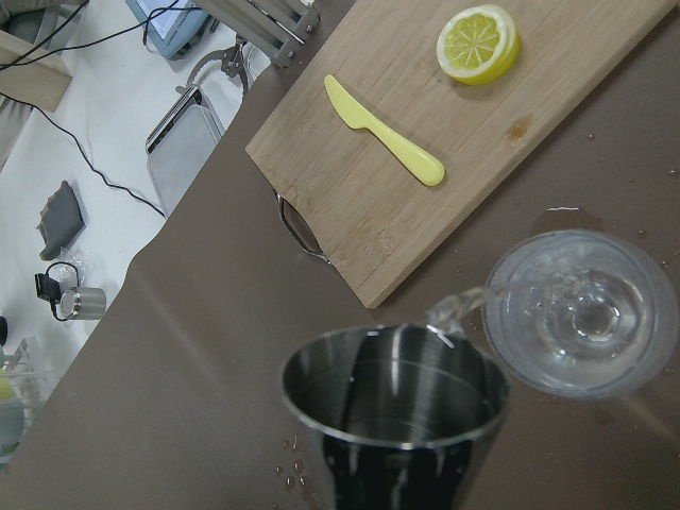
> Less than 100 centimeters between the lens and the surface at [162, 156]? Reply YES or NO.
YES.
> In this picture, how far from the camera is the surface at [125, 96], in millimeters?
910 millimeters.
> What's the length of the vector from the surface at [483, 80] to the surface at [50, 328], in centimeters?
Around 92.4 centimeters.
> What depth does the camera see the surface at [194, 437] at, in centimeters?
56.2 centimeters.
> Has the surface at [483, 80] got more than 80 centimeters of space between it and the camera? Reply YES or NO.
NO.
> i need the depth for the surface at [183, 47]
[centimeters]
Close to 80.2 centimeters.
